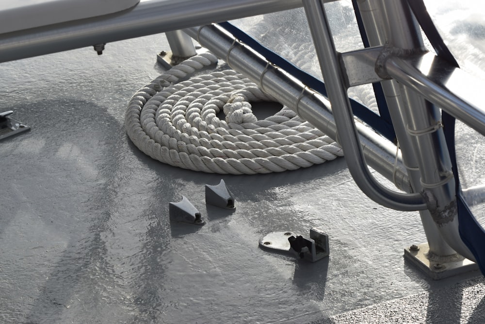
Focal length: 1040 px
In the depth comparison of the coiled white rope at <214, 138> and the gray metal cleat at <298, 244>, the closer one is the gray metal cleat.
The mounting plate with bolt at <438, 262> has a depth from the camera of one hundred sixty-eight centimetres.
Taking depth into account, the mounting plate with bolt at <438, 262> and the gray metal cleat at <298, 244> are twenty-three centimetres apart.
The real-world length of the mounting plate with bolt at <438, 262> comes to approximately twelve centimetres.
